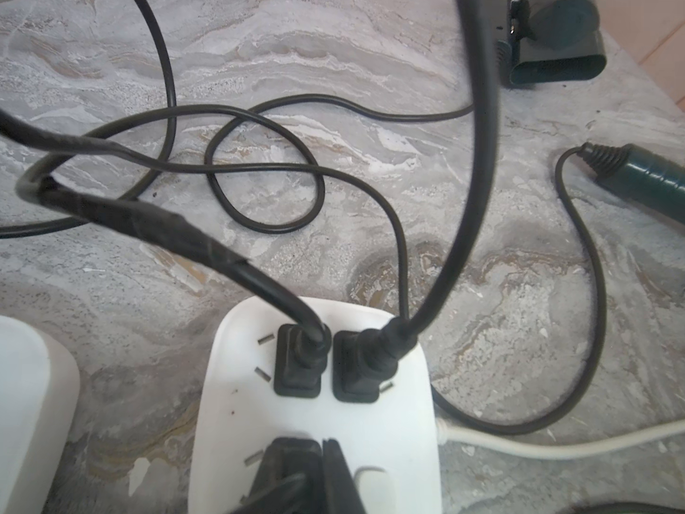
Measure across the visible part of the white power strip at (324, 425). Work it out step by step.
Real size ≈ 9.3 cm
Edges: (198, 412), (437, 437)
Size in the image = √((437 − 198)² + (437 − 412)²) = 240 px
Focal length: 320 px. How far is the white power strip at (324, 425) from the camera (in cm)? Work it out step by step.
Depth = focal length × real size / size in the image = 320 × 9.3 / 240 = 12.4 cm
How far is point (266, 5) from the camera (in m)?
0.28
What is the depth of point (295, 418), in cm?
11.8
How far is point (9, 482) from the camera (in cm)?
9.9
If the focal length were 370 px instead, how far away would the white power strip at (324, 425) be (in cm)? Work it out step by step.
Depth = focal length × real size / size in the image = 370 × 9.3 / 240 = 14.3 cm
